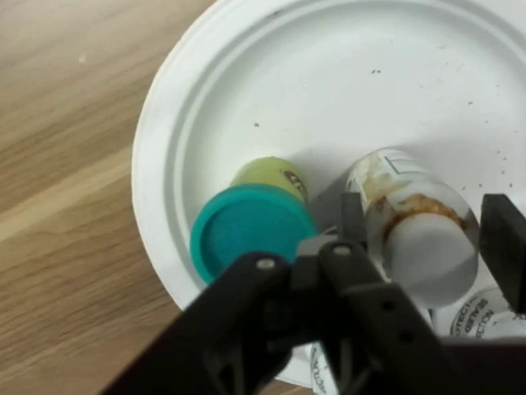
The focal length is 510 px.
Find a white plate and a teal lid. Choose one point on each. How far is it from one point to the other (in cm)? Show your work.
White plate: pixel (380, 46), depth ≈ 22.6 cm
Teal lid: pixel (254, 219), depth ≈ 19.7 cm
Gap across the image ≈ 9.0 cm
Depth gap = 22.6 − 19.7 = 2.9 cm
Straight-line distance = √(gap across the image² + depth gap²) = √(9.0² + 2.9²) = 9.5 cm
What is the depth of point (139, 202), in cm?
23.0
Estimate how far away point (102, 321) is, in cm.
27.1
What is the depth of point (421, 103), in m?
0.24
